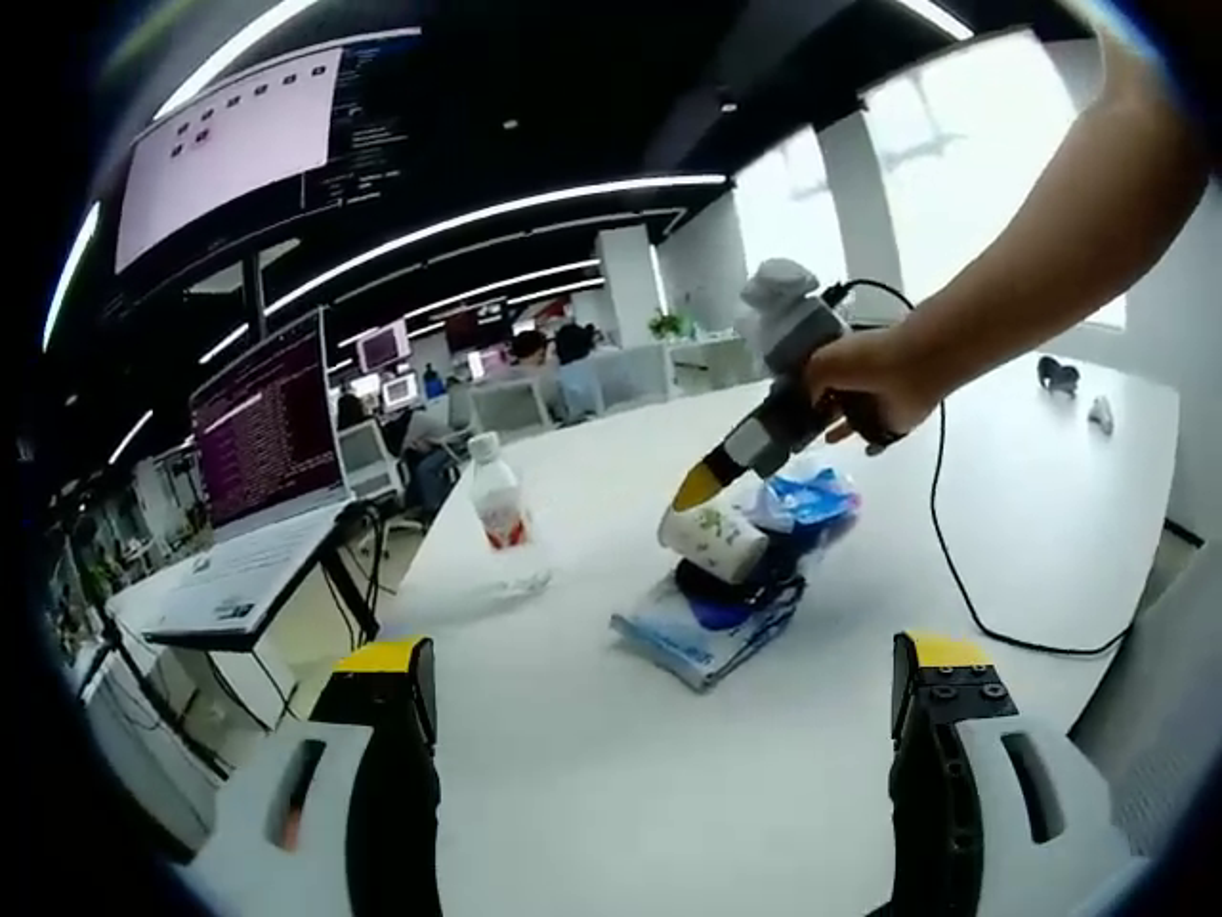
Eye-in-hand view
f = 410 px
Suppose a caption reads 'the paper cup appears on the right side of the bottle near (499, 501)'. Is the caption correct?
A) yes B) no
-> A)
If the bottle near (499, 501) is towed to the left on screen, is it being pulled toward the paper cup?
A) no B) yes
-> A)
